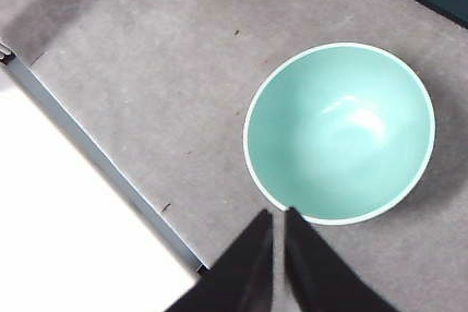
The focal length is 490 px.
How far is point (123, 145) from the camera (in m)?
0.417
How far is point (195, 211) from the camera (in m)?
0.373
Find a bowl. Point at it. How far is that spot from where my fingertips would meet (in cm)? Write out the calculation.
Where the fingertips would meet: at (279, 224), depth: about 12.3 cm
Bowl: at (338, 132), depth: about 36.0 cm
Ahead = object depth - fingertip depth = 36.0 - 12.3 = 23.7 cm
Right of the fingertips: about 4.5 cm
Down from the fingertips: about -1.1 cm
Distance = sqrt(ahead^2 + right^2 + down^2) = sqrt(23.7^2 + 4.5^2 + (-1.1)^2) = 24.1 cm
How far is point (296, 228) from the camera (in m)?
0.108
